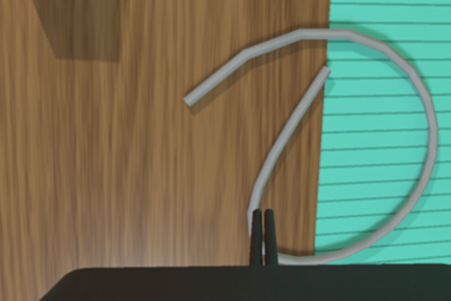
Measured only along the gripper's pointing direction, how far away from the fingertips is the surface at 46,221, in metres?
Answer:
0.098 metres
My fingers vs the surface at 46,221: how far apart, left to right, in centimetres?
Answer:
left: 13.5 centimetres
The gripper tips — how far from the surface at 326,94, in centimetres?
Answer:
14.4 centimetres
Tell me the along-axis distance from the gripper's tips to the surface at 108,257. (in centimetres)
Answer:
10.3 centimetres
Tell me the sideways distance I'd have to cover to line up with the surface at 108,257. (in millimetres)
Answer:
left: 99 millimetres
